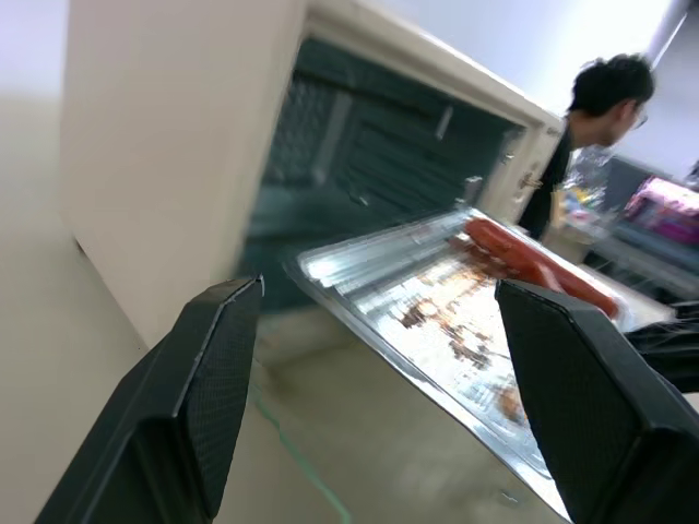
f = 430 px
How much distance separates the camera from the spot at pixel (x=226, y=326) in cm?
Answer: About 7.6 centimetres.
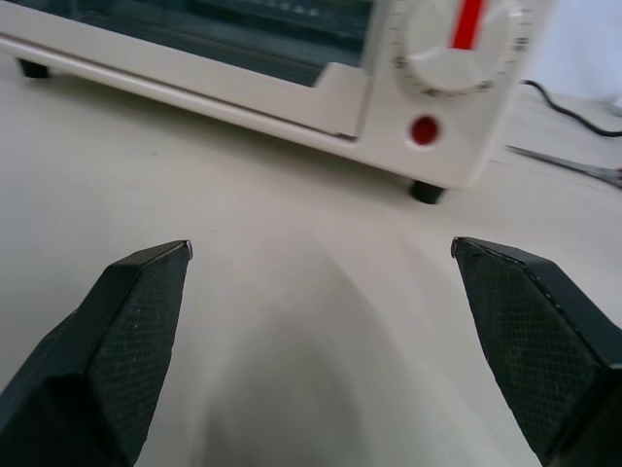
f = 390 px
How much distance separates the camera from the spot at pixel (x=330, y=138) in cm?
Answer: About 18.5 centimetres.
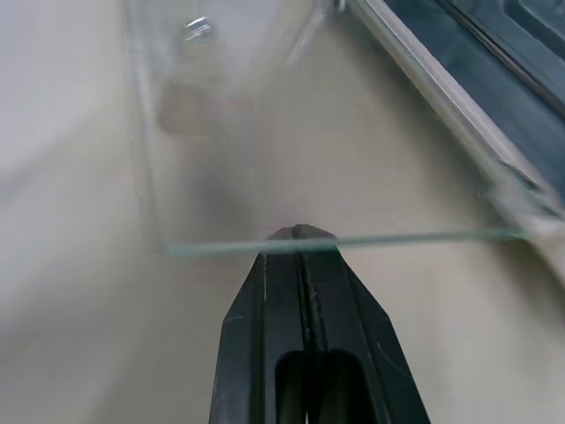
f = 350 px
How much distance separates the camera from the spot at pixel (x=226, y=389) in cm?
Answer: About 5.5 centimetres.
